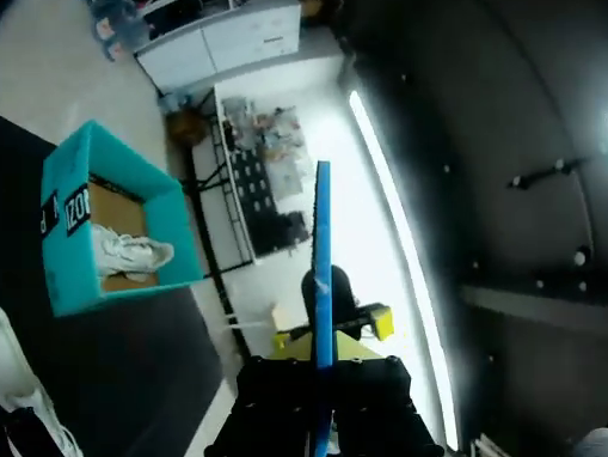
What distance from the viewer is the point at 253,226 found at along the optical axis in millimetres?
2822

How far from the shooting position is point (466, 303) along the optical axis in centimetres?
298.3

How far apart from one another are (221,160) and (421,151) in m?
2.736

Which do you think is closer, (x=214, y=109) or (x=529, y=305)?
(x=529, y=305)

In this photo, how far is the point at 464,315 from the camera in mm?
2874

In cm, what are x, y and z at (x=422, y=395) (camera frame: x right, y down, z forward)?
(174.7, 254.7, 291.9)

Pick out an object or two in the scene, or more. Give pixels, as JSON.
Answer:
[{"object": "insole", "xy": [323, 290]}]

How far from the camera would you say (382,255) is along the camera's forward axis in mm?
3148

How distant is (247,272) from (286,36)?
2.986 meters

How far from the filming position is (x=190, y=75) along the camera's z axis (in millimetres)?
2517

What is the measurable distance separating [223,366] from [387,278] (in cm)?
228.5

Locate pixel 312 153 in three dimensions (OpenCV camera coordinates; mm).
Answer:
(102, -1011, 3320)

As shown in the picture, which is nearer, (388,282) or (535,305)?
(535,305)

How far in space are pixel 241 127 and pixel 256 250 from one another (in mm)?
1663

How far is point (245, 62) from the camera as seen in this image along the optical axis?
2.694m

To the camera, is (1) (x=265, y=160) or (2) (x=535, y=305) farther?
(1) (x=265, y=160)

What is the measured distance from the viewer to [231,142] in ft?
9.822

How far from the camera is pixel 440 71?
2.172 meters
